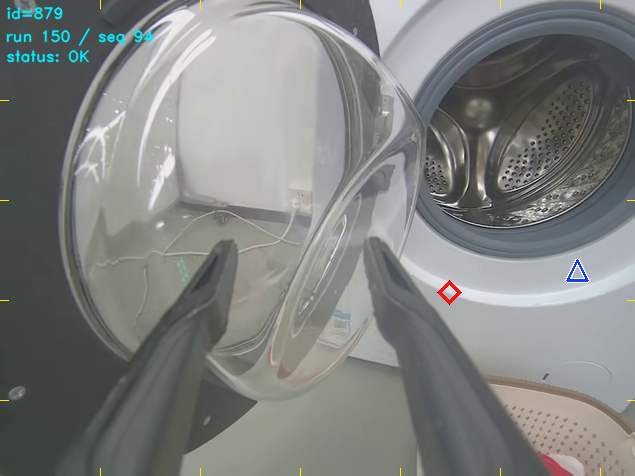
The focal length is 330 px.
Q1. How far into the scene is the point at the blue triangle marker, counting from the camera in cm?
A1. Roughly 50.7 centimetres

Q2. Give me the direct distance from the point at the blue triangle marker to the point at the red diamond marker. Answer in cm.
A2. Roughly 19.2 centimetres

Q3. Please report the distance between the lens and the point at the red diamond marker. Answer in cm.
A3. Roughly 56.0 centimetres

